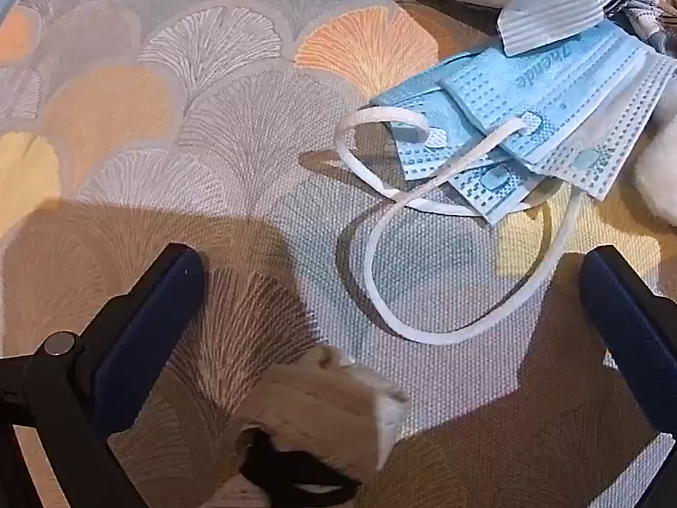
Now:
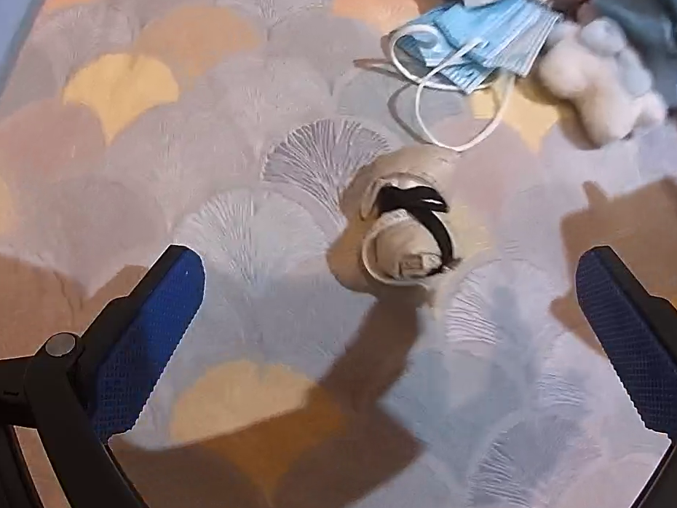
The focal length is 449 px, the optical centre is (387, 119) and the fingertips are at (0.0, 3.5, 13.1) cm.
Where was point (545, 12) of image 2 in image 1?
[655, 54]
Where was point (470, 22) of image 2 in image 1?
[513, 82]
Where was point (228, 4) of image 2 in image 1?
[152, 58]
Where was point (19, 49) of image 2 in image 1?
out of view
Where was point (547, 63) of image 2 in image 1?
[650, 163]
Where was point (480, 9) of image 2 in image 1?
[533, 56]
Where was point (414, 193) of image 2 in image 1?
[288, 467]
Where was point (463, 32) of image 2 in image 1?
[496, 101]
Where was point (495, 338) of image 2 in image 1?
out of view
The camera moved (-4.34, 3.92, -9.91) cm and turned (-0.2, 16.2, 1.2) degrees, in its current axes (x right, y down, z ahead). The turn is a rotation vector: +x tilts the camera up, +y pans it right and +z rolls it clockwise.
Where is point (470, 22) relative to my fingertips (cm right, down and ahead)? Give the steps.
Same point in image 1: (513, 82)
Lens distortion: small
Without the rotation = (513, 82) rotated by (0.2, -16.2, -1.2) degrees = (382, 81)
Disparity in x = 382 − 470 = -88 px
Pixels from centre = 382 − 387 = -5 px
Depth = (focal length × move right − pixels from centre × move ahead) / disparity = (449 × (-4.34) − (-5) × (-9.91)) / (-88) = (-1948.66 − 49.55) / (-88) = -1998.21 / (-88) = 22.7 cm
Right of the camera = (x − centre x) × depth / focal length = (470 − 387) × 22.7 / 449 = 4.2 cm
Down from the camera = (y − centre y) × depth / focal length = (22 − 119) × 22.7 / 449 = -4.9 cm
From the fingertips = (right, down, depth) − fingertips = (4.2, -4.9, 22.7) − (0.0, 3.5, 13.1) = (4.2, -8.4, 9.6) cm
If I closed now, would that point be between the fingertips? no
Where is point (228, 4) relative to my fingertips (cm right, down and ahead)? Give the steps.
Same point in image 1: (152, 58)
Lens distortion: large, but it has little effect on this depth
Without the rotation = (152, 58) rotated by (0.2, -16.2, -1.2) degrees = (-46, 50)
Disparity in x = -46 − 228 = -274 px
Pixels from centre = -46 − 387 = -433 px
Depth = (focal length × move right − pixels from centre × move ahead) / disparity = (449 × (-4.34) − (-433) × (-9.91)) / (-274) = (-1948.66 − 4291.03) / (-274) = -6239.69 / (-274) = 22.8 cm
Right of the camera ≈ -8.6 cm
Down from the camera ≈ -6.3 cm
From the fingertips = (right, down, depth) − fingertips = (-8.6, -6.3, 22.8) − (0.0, 3.5, 13.1) = (-8.6, -9.8, 9.7) cm
If I closed now, would that point be between the fingertips? no
